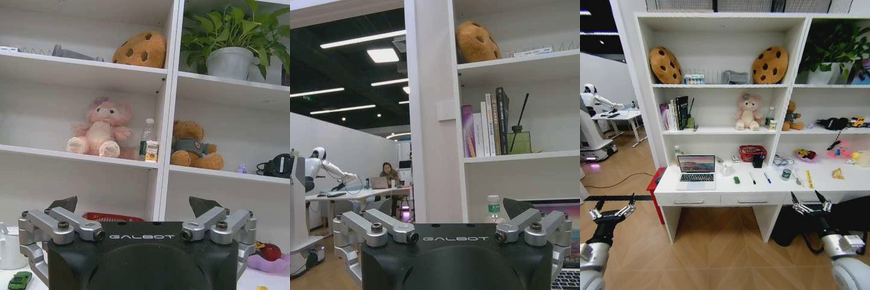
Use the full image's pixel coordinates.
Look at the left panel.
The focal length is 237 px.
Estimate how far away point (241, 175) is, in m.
0.830
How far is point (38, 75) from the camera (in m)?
1.010
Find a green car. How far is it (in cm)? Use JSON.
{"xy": [20, 279], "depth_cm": 54.3}
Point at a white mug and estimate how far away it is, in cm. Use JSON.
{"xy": [9, 247], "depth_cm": 63.4}
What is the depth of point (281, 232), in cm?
104.6
